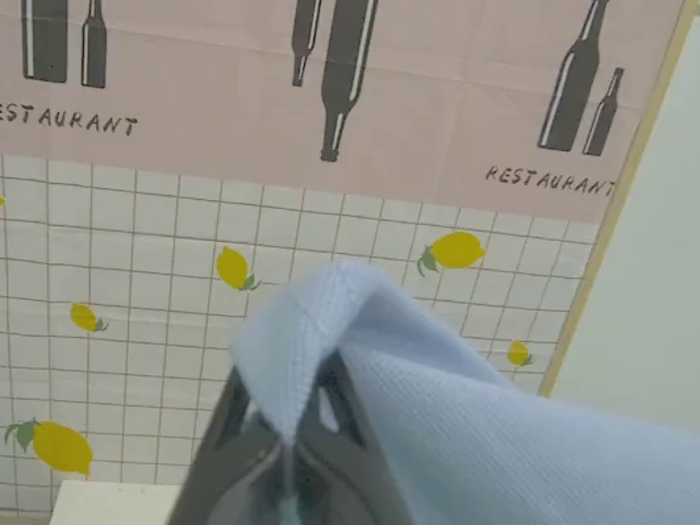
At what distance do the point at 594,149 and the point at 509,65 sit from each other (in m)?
0.15

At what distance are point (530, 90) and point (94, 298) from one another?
54.0 centimetres

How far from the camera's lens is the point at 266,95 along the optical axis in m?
0.69

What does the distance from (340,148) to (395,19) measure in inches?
5.46

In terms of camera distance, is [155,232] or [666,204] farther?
[666,204]

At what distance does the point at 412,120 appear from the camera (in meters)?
0.73

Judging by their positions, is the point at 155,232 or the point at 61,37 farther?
the point at 155,232

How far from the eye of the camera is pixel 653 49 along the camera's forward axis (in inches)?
29.98

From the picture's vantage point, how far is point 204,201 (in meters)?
0.72

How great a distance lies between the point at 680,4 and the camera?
2.454 feet

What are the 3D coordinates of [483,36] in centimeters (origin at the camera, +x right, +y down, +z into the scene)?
(13.4, -23.4, 71.4)

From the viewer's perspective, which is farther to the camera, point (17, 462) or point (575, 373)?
point (575, 373)

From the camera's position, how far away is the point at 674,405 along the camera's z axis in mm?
1235

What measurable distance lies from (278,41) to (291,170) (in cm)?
13.4

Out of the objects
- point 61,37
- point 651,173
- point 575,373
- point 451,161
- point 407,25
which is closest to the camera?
point 61,37

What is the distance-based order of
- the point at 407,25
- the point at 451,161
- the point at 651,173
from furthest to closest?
the point at 651,173 > the point at 451,161 > the point at 407,25

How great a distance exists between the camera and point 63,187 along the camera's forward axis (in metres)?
0.68

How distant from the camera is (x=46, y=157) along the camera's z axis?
2.160 feet

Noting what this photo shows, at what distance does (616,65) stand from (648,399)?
0.69 meters

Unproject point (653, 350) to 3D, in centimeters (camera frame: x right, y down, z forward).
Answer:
(50.9, 15.1, 117.3)

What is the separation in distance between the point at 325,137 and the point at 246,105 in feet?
0.30

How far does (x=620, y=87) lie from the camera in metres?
0.77

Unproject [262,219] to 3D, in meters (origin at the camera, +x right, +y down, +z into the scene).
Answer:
(-0.100, -0.050, 0.738)
